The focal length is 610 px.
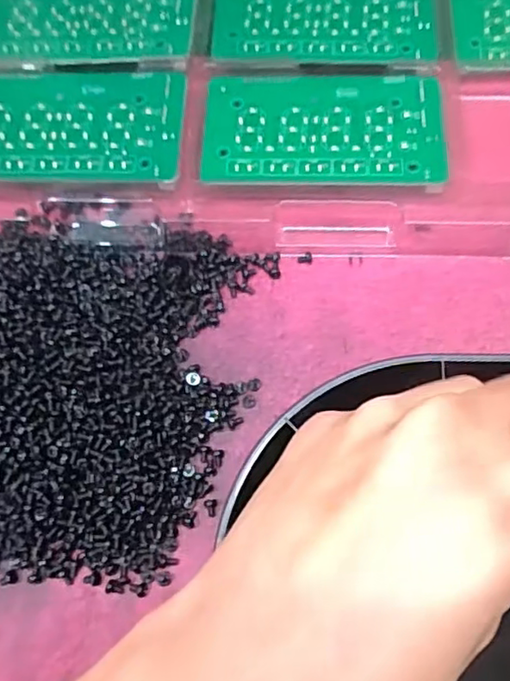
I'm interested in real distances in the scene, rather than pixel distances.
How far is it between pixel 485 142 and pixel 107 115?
0.171m

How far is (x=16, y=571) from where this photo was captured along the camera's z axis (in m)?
0.223

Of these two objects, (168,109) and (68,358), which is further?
(168,109)

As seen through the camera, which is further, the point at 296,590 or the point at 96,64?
the point at 96,64

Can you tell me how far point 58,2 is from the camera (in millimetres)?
319

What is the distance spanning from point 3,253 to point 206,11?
0.155 meters

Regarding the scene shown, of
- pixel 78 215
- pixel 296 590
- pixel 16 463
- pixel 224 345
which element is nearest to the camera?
pixel 296 590

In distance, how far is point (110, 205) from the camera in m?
0.284

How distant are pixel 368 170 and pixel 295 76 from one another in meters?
0.062

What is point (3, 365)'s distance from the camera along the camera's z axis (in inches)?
9.22

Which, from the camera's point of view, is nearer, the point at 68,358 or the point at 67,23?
the point at 68,358

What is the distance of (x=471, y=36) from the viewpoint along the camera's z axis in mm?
298

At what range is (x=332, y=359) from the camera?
248 millimetres

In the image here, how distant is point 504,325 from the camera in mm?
247

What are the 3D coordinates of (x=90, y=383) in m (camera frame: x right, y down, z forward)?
(-0.063, 0.017, 0.236)

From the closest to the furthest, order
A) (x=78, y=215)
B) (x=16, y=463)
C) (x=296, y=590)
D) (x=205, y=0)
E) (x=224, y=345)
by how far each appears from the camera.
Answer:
(x=296, y=590) < (x=16, y=463) < (x=224, y=345) < (x=78, y=215) < (x=205, y=0)

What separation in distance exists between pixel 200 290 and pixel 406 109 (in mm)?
125

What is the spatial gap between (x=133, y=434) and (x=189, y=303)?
61mm

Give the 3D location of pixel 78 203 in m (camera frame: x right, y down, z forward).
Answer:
(-0.079, -0.061, 0.284)

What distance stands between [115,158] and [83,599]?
18.3cm

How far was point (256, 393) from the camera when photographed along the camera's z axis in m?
0.245

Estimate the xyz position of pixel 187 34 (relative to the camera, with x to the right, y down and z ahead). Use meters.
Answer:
(-0.032, -0.146, 0.303)

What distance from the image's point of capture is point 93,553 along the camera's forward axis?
221mm
